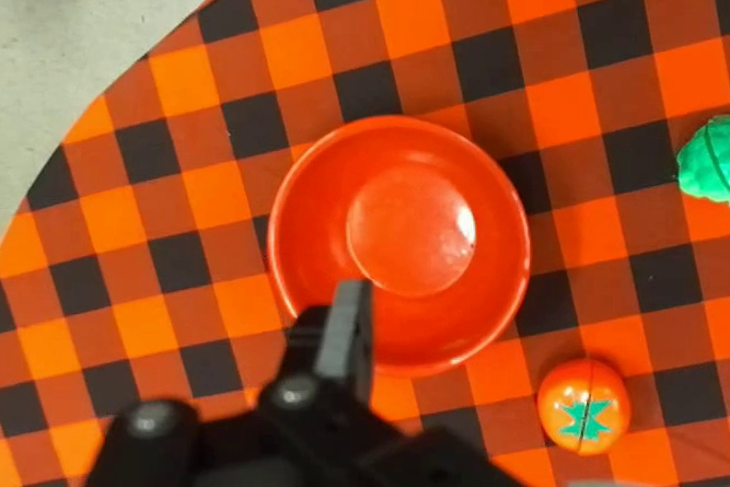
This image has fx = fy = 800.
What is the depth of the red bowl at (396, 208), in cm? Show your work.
Physical span ≈ 16.7 cm
Edge pixels: (290, 170), (514, 314)
Span in the image = √((514 - 290)² + (314 - 170)²) = 266 px
Depth = focal length × physical span / span in the image = 800 × 16.7 / 266 = 50.2 cm
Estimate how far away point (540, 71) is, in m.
0.514
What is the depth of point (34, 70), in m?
1.405
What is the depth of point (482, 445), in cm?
56.4
